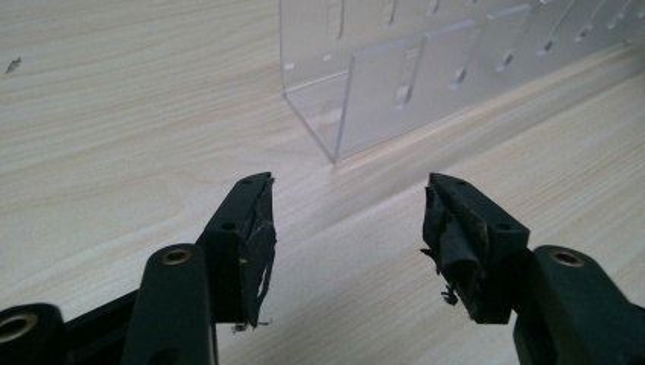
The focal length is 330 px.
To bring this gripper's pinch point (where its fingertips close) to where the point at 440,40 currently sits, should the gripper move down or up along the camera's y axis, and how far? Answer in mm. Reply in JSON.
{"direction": "up", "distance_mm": 70}

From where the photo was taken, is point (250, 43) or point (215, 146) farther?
point (250, 43)

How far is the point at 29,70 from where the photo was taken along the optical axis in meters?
0.211

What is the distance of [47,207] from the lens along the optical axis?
0.156 m

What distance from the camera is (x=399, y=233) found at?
0.163 metres

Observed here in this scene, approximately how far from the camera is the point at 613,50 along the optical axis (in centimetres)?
27.7

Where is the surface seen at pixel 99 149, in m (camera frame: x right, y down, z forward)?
(-0.121, -0.018, 0.178)

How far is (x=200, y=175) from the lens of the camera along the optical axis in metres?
0.174

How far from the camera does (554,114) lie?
227mm

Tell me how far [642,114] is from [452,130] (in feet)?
0.491

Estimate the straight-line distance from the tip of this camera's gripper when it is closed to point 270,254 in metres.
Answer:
0.034

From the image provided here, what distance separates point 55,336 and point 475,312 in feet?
0.278

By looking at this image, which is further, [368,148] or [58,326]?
[368,148]

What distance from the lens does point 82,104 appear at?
0.647 feet

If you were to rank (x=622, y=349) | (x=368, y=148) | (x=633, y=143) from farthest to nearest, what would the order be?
(x=633, y=143), (x=368, y=148), (x=622, y=349)

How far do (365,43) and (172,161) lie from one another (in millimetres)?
139

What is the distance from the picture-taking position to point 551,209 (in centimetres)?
18.0

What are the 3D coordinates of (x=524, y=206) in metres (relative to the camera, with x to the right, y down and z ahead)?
(0.112, 0.013, 0.180)

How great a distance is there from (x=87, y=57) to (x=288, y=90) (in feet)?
0.462

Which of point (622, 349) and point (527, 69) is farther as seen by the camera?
point (527, 69)

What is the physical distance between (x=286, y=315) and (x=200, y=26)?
0.745ft

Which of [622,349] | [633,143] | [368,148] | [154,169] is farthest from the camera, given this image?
[633,143]

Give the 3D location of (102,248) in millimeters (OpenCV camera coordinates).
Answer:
(-98, 30, 147)

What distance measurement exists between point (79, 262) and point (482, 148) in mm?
221

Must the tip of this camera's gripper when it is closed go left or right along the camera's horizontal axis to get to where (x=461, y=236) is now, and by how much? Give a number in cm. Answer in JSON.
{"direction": "right", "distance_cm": 2.5}

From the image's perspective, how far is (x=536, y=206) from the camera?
180mm

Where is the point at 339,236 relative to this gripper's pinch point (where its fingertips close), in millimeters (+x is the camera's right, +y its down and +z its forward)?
(-1, 20, 48)
